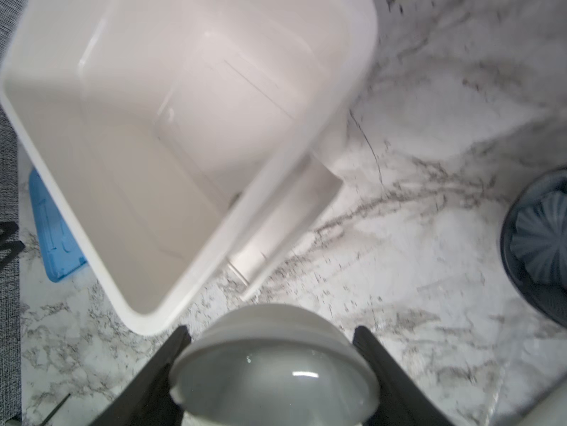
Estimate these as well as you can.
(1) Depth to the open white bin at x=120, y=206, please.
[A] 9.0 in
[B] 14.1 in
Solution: A
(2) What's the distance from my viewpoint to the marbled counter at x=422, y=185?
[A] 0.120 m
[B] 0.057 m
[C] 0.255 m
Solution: C
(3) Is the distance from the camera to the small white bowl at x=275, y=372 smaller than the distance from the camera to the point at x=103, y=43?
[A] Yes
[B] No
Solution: A
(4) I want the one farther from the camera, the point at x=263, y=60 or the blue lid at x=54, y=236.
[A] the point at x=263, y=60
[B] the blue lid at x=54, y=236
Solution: B
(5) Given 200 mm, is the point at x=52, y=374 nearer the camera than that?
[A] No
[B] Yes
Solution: A
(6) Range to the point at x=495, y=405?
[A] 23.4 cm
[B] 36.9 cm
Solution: A
